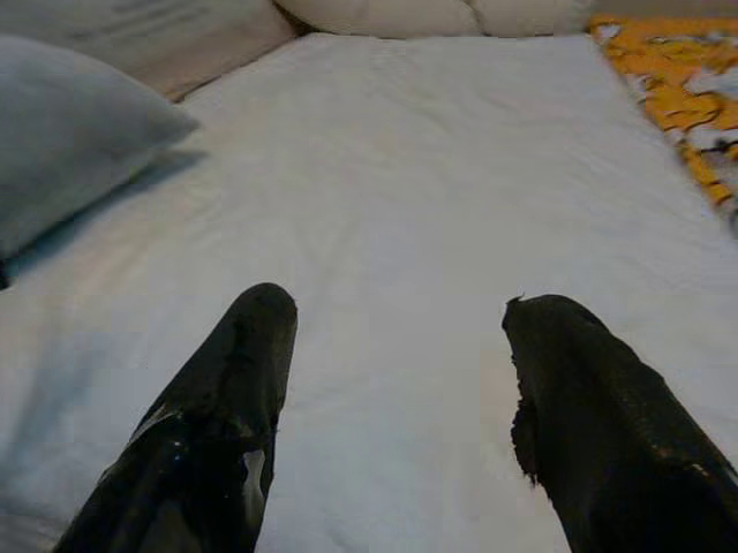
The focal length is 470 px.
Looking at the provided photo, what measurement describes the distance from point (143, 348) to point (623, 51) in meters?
0.972

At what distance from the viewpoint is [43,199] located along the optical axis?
39.9 cm

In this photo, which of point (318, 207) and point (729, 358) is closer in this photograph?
point (729, 358)

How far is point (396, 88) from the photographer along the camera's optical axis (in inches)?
31.60

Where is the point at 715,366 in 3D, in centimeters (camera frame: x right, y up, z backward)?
(24.0, -6.6, -32.0)

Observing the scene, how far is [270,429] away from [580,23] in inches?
49.14

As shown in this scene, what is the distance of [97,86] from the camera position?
17.90 inches

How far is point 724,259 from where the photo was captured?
0.405 meters

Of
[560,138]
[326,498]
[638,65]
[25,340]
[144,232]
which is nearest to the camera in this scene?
[326,498]

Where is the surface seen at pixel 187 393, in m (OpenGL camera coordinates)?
(-0.025, -0.017, -0.064)

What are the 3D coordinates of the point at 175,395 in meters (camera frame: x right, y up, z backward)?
(-0.027, -0.017, -0.064)

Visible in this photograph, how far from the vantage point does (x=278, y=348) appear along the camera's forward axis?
8.8cm

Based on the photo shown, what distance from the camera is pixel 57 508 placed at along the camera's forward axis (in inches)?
12.43

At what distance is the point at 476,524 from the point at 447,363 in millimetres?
106

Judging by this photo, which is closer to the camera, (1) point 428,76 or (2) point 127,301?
(2) point 127,301

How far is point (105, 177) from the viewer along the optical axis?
45.8cm

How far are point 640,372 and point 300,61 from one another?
0.992 metres

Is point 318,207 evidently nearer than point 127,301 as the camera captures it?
No

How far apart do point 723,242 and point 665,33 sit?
2.553ft

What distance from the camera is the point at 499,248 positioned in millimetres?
435

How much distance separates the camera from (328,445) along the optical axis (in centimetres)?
29.8

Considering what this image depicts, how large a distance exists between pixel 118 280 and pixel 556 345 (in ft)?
1.347

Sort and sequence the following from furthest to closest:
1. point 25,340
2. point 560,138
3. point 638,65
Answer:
point 638,65 → point 560,138 → point 25,340
